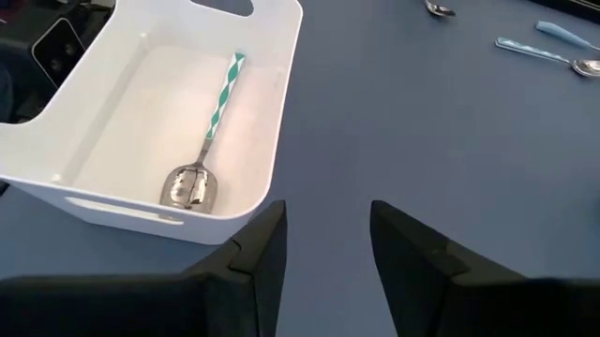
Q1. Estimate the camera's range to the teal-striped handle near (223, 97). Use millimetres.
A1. approximately 278 mm

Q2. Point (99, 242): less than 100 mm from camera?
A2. nope

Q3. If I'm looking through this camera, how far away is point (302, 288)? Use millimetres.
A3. approximately 218 mm

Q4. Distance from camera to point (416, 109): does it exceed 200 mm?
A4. yep

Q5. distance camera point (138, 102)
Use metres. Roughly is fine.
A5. approximately 0.26 m

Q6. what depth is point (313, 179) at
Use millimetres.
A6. approximately 263 mm

